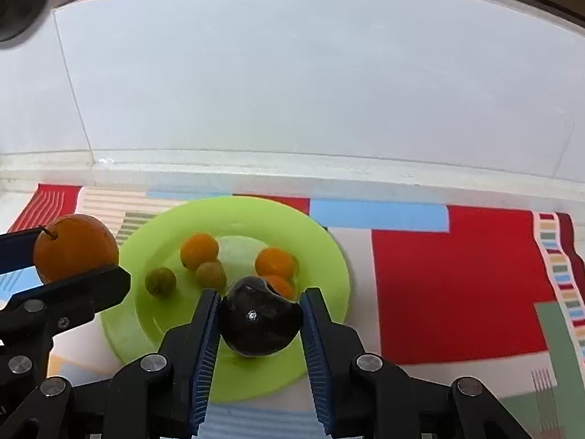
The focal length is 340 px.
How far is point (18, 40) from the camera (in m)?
0.296
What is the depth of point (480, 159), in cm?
32.0
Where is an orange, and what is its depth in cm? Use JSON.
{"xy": [77, 244], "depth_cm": 12.6}
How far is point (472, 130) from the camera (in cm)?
30.1
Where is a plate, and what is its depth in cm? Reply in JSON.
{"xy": [244, 223], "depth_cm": 34.5}
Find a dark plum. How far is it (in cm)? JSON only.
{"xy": [256, 322], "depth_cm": 10.7}
